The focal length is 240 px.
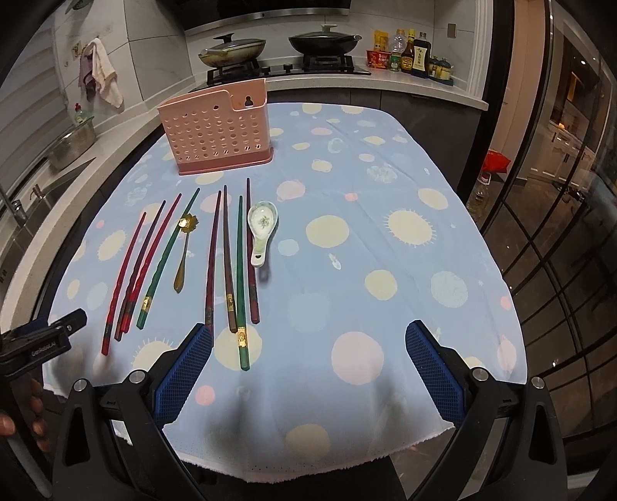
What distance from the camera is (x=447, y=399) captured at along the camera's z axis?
0.064 m

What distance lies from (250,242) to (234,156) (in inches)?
7.72

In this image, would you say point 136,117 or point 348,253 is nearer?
point 348,253

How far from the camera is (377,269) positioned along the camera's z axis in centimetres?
24.7

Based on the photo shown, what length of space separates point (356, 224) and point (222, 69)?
1107 millimetres

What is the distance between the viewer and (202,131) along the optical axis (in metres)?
0.324

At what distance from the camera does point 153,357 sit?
0.611ft

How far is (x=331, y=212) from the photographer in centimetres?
30.1

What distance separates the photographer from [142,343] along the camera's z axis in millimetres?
194

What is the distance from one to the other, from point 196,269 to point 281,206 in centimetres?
13.7

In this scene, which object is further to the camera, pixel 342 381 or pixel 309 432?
pixel 342 381

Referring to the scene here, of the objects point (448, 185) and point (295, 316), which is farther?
point (448, 185)

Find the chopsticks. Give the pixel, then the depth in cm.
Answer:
[239,269], 24.8 cm

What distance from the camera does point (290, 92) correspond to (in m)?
0.712

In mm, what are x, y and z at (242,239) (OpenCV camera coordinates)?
(-81, -23, 279)

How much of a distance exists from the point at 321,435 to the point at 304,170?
354mm

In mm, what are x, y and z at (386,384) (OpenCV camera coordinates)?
(64, 105, 173)

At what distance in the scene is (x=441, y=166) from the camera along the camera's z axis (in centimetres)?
98.1
